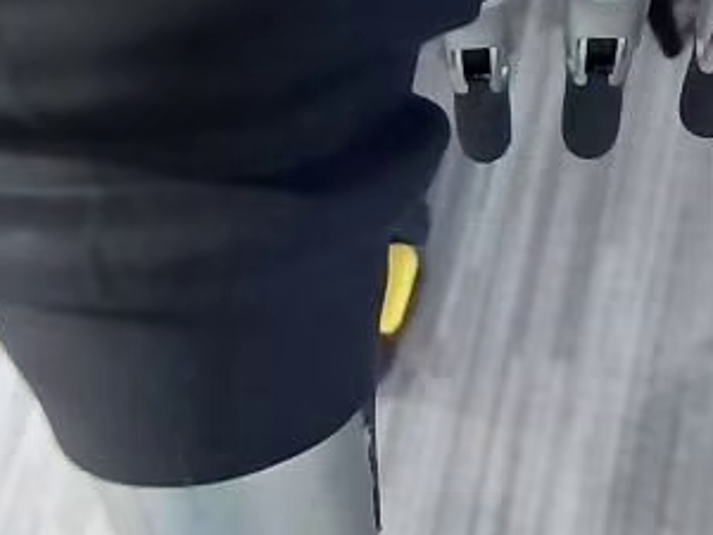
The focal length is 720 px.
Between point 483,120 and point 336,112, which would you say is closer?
point 336,112

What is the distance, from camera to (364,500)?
7.8 cm

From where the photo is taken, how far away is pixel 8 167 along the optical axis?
52mm

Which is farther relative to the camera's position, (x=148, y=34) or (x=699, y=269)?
(x=699, y=269)

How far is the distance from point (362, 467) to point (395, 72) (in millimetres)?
41

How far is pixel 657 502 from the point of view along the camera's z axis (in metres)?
0.636

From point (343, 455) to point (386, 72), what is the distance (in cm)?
3.7

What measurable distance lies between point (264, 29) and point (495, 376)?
0.830 m

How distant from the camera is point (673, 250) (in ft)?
2.328

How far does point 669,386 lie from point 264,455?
0.684 meters

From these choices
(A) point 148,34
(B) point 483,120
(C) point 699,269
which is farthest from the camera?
(C) point 699,269

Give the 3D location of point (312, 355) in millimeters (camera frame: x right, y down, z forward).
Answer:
(-4, 7, 62)

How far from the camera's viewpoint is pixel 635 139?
2.625ft

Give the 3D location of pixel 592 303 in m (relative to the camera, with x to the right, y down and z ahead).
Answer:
(0.262, 0.039, 0.770)

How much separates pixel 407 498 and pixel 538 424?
0.702ft

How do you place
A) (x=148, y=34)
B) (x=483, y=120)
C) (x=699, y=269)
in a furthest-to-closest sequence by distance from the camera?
1. (x=699, y=269)
2. (x=483, y=120)
3. (x=148, y=34)

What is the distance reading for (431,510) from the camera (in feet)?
2.805

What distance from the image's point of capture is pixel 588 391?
0.735 meters

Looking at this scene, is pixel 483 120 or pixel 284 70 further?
pixel 483 120

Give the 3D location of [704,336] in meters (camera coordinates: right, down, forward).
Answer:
(0.336, 0.066, 0.652)

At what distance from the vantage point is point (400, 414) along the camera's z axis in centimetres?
95.6

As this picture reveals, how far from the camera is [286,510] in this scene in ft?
0.228

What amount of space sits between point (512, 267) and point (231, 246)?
2.812ft
